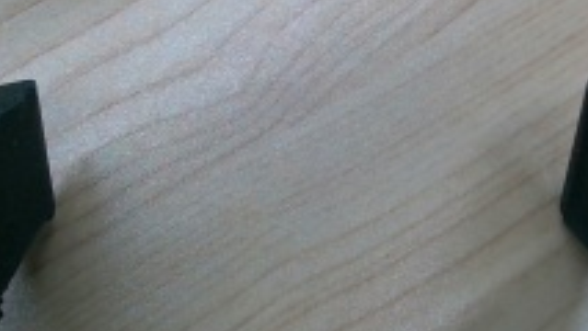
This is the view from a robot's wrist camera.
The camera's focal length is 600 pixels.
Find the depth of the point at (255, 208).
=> About 105 millimeters.
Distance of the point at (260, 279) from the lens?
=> About 101 millimeters.
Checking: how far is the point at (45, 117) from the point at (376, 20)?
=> About 67 millimeters.
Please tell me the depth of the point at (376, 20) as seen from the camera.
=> About 119 millimeters.
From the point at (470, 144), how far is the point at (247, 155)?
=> About 41 millimeters.
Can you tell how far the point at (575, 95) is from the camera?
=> About 116 millimeters.
